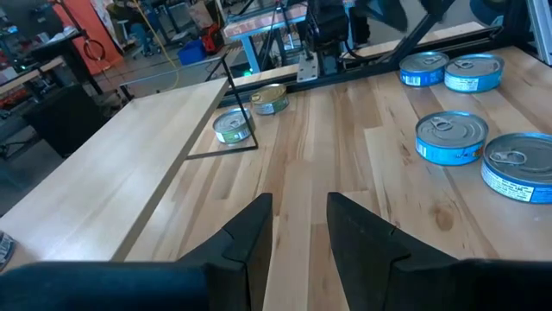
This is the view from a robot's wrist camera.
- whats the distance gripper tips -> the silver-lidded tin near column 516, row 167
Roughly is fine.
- 32 cm
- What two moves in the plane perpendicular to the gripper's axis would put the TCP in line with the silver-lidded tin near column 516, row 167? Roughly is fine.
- right: 25 cm, then down: 6 cm
